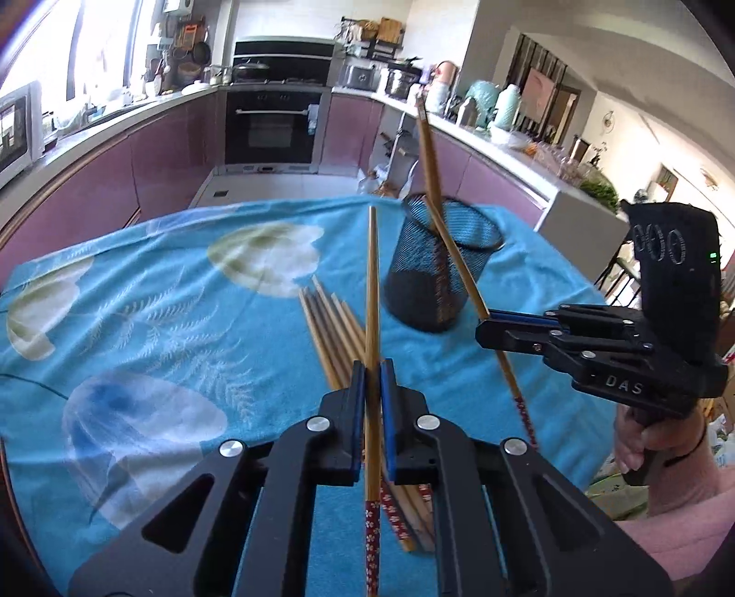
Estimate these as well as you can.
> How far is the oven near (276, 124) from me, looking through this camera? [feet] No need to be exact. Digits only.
6
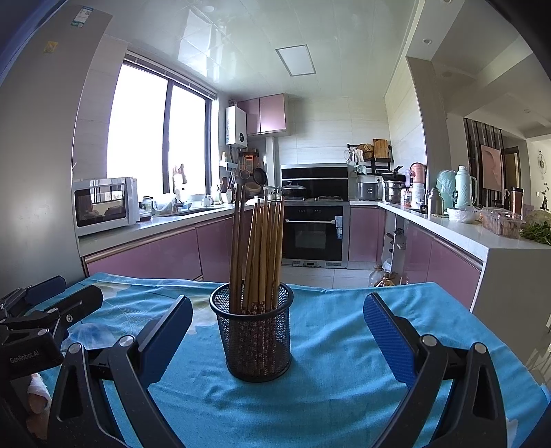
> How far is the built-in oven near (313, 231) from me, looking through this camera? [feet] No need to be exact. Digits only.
8
